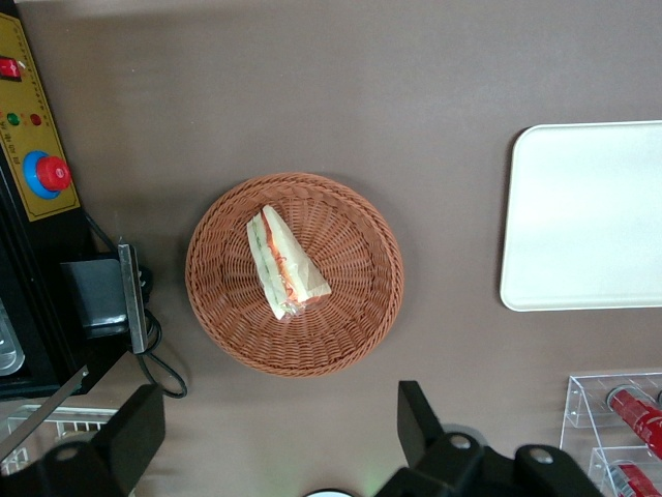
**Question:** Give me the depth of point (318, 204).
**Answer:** 54.7 cm

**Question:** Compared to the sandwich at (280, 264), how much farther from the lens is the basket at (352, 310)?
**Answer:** 10.8 cm

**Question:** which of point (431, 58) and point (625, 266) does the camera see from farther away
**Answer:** point (625, 266)

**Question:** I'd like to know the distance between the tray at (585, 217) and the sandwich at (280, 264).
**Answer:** 42.9 cm

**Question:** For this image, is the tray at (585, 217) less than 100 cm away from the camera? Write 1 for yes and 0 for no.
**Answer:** 1

